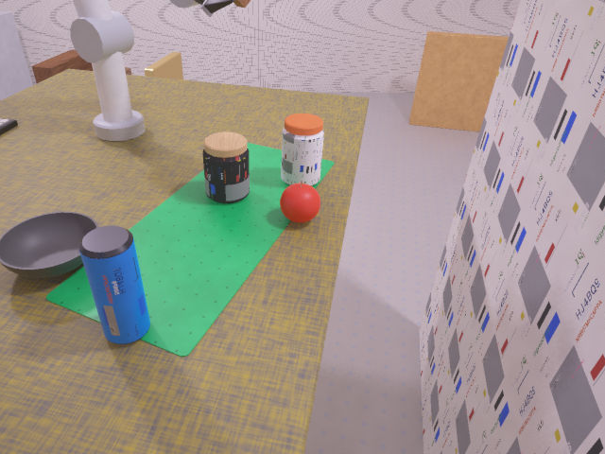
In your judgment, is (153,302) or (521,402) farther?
(521,402)

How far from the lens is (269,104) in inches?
45.11

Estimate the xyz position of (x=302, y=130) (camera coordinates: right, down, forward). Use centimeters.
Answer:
(0.0, -15.9, 74.0)

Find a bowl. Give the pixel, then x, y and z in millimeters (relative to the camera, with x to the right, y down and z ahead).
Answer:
[44,244], at (-373, 25, 623)

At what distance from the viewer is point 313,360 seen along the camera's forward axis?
0.50m

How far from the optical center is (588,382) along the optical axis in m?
0.54

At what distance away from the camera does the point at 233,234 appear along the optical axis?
68.2cm

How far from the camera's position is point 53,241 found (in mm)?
629

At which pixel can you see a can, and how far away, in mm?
[115, 283], 442 mm

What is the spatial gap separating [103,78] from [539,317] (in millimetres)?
879

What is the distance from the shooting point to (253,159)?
2.914ft

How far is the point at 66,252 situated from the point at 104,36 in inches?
17.11

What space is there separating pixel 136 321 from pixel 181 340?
5.7 cm

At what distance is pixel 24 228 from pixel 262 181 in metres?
0.39

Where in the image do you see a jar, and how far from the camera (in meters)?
[226,167], 0.704 meters

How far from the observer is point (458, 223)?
1.32 m

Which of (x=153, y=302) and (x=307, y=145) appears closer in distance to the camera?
(x=153, y=302)

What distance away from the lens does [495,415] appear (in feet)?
2.62

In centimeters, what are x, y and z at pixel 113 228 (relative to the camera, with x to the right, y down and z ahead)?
(-19.7, 0.1, 45.3)

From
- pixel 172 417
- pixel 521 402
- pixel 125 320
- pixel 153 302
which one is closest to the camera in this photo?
pixel 172 417
